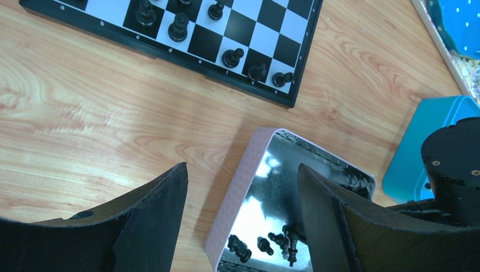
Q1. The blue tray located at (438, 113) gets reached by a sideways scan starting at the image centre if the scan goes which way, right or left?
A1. Right

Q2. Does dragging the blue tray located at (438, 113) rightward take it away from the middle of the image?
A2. Yes

